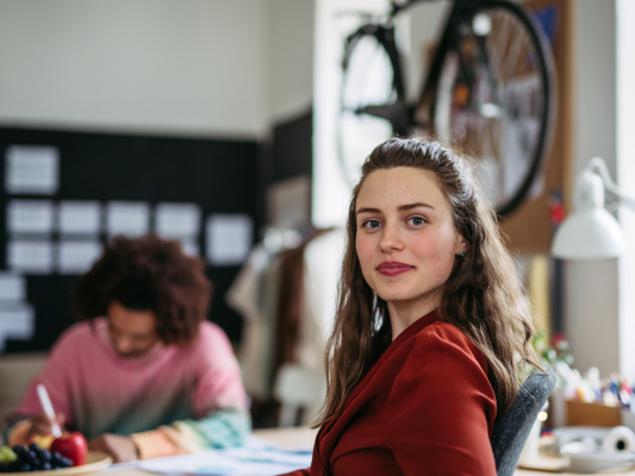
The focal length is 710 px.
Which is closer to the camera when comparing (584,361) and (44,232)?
(584,361)

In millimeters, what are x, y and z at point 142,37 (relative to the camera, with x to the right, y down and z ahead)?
(-1229, -1409, 5030)

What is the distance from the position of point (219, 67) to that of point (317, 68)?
1.10m

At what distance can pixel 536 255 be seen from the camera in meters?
2.45

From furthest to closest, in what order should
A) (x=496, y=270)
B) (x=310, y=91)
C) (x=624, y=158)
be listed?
(x=310, y=91)
(x=624, y=158)
(x=496, y=270)

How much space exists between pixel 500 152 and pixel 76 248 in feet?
10.5

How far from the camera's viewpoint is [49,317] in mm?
4774

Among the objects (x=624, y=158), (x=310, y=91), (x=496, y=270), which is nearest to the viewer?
(x=496, y=270)

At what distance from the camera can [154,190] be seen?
16.4 ft

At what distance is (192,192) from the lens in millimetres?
5118

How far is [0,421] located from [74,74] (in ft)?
7.69

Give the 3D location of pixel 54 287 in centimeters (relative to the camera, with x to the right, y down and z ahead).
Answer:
(-176, 33, 479)

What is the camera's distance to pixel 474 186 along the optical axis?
4.29ft

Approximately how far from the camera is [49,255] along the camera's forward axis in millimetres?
4778

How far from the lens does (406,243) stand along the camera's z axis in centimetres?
121

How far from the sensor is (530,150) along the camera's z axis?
2.47m

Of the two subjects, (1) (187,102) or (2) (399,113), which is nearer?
(2) (399,113)

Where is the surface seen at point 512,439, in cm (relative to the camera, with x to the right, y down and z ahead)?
(30, 31, 111)

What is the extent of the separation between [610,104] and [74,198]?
3.67 meters

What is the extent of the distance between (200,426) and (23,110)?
11.3 ft

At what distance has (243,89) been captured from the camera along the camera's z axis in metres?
5.25

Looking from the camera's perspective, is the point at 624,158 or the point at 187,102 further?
the point at 187,102

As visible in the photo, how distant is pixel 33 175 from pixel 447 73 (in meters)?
3.07
